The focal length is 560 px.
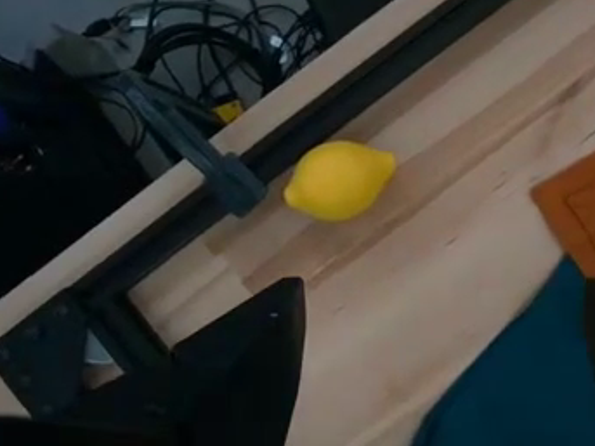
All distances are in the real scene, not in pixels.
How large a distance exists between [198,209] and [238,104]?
864 millimetres

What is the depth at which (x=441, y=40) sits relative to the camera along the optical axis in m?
0.311

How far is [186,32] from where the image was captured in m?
1.152

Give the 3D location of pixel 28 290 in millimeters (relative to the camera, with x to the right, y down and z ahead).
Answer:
(-155, 40, 363)

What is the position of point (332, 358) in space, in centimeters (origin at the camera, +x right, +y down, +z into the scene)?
(2.2, 8.1, 33.9)

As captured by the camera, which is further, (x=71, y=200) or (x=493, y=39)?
(x=71, y=200)

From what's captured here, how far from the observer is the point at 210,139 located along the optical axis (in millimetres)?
345

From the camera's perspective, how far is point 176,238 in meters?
0.335

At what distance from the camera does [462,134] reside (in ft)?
1.050

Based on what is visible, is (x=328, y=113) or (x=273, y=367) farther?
(x=328, y=113)

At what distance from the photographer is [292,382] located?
0.320 feet

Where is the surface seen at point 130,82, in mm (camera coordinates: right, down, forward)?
(-84, -73, 309)

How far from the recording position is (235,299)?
34.7 centimetres

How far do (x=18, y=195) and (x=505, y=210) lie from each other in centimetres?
58.7

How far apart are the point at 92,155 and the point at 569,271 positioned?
0.785 meters

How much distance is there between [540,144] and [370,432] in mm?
201

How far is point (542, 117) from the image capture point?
312 millimetres

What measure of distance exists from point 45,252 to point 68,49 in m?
0.389

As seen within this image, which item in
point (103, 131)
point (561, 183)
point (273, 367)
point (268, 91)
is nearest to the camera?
point (273, 367)

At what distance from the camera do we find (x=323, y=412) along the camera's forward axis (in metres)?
0.342

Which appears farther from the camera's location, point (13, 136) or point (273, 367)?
point (13, 136)

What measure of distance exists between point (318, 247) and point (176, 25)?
933 millimetres

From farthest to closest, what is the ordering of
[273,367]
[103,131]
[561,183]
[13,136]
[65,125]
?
[103,131] → [65,125] → [13,136] → [561,183] → [273,367]
